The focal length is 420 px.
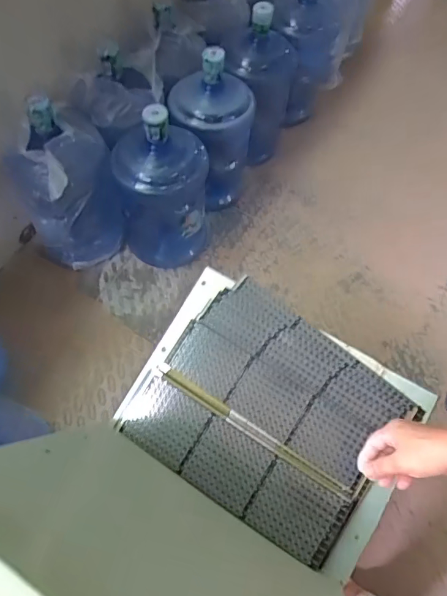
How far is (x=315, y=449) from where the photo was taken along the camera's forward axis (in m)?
0.616

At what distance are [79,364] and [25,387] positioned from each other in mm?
165

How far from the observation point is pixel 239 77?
1.340 m

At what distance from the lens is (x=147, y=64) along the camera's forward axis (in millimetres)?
1239

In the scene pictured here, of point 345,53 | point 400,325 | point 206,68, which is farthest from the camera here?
point 345,53

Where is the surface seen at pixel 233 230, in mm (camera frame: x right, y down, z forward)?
(35, -234, 1459)

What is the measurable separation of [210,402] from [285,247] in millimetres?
890

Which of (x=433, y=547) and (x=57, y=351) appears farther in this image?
(x=57, y=351)

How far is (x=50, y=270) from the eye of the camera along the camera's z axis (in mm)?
1314

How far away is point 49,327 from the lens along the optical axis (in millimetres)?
1242

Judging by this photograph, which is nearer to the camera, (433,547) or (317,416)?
(317,416)

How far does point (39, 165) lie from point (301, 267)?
82.9 cm

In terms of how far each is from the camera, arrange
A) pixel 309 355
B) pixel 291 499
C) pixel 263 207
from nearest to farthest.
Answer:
pixel 291 499
pixel 309 355
pixel 263 207

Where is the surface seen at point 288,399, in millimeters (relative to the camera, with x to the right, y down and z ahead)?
(99, 155, 638)

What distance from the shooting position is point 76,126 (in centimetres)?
106.5

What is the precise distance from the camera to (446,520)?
103.8 centimetres

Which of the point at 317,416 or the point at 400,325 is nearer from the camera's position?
the point at 317,416

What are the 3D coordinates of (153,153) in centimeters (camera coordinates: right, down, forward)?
(-18.3, -37.6, 109.2)

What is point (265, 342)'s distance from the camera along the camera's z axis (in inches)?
26.23

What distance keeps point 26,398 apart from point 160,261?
22.30 inches

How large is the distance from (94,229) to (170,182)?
0.310 metres

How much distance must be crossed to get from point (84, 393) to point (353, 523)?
2.623ft

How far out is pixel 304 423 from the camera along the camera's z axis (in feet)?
2.055
